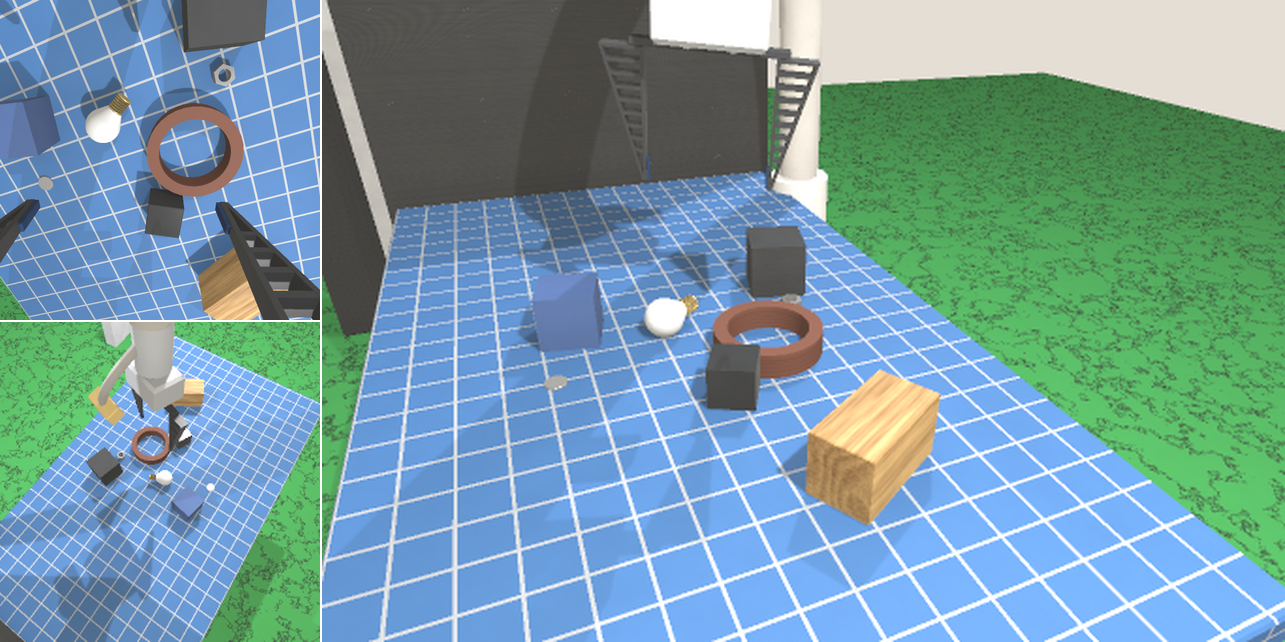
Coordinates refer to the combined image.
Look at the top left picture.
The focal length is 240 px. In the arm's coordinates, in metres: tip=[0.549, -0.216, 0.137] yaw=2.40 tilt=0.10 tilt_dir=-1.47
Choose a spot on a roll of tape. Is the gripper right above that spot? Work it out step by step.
Roll of tape: pixel (209, 178)
Going straight down, the gripper lands at: (148, 132)
Error right in the picture ≈ 0.072 m
Error up in the picture ≈ -0.048 m
Picture right, in the arm's axes = (cos(yaw), sin(yaw)) = (cos(2.40), sin(2.40)) = (-0.737, 0.675)
Picture up, in the arm's axes = (-sin(yaw), cos(yaw)) = (-0.675, -0.737)
Move = error right * picture right + error up * picture up = 0.072 * (-0.737, 0.675) + (-0.048) * (-0.675, -0.737) = (-0.021, 0.084) m
New position = tip + move = (0.549, -0.216) + (-0.021, 0.084) = (0.528, -0.132) m
Distance to move = sqrt((-0.021)^2 + 0.084^2) = 0.087 m
Lined up (within 0.02 m)? 0.087 >= 0.02, so no
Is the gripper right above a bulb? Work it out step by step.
Bulb: pixel (107, 120)
Going straight down, the gripper lands at: (148, 132)
Error right in the picture ≈ -0.039 m
Error up in the picture ≈ 0.019 m
Picture right, in the arm's axes = (cos(yaw), sin(yaw)) = (cos(2.40), sin(2.40)) = (-0.737, 0.675)
Picture up, in the arm's axes = (-sin(yaw), cos(yaw)) = (-0.675, -0.737)
Move = error right * picture right + error up * picture up = -0.039 * (-0.737, 0.675) + 0.019 * (-0.675, -0.737) = (0.016, -0.040) m
New position = tip + move = (0.549, -0.216) + (0.016, -0.040) = (0.565, -0.256) m
Distance to move = sqrt(0.016^2 + (-0.040)^2) = 0.043 m
Lined up (within 0.02 m)? 0.043 >= 0.02, so no
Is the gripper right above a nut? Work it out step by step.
Nut: pixel (230, 76)
Going straight down, the gripper lands at: (148, 132)
Error right in the picture ≈ 0.082 m
Error up in the picture ≈ 0.063 m
Picture right, in the arm's axes = (cos(yaw), sin(yaw)) = (cos(2.40), sin(2.40)) = (-0.737, 0.675)
Picture up, in the arm's axes = (-sin(yaw), cos(yaw)) = (-0.675, -0.737)
Move = error right * picture right + error up * picture up = 0.082 * (-0.737, 0.675) + 0.063 * (-0.675, -0.737) = (-0.103, 0.009) m
New position = tip + move = (0.549, -0.216) + (-0.103, 0.009) = (0.446, -0.207) m
Distance to move = sqrt((-0.103)^2 + 0.009^2) = 0.103 m
Lined up (within 0.02 m)? 0.103 >= 0.02, so no
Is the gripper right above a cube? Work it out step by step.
Cube: pixel (164, 213)
Going straight down, the gripper lands at: (148, 132)
Error right in the picture ≈ 0.023 m
Error up in the picture ≈ -0.081 m
Picture right, in the arm's axes = (cos(yaw), sin(yaw)) = (cos(2.40), sin(2.40)) = (-0.737, 0.675)
Picture up, in the arm's axes = (-sin(yaw), cos(yaw)) = (-0.675, -0.737)
Move = error right * picture right + error up * picture up = 0.023 * (-0.737, 0.675) + (-0.081) * (-0.675, -0.737) = (0.038, 0.075) m
New position = tip + move = (0.549, -0.216) + (0.038, 0.075) = (0.587, -0.141) m
Distance to move = sqrt(0.038^2 + 0.075^2) = 0.084 m
Lined up (within 0.02 m)? 0.084 >= 0.02, so no
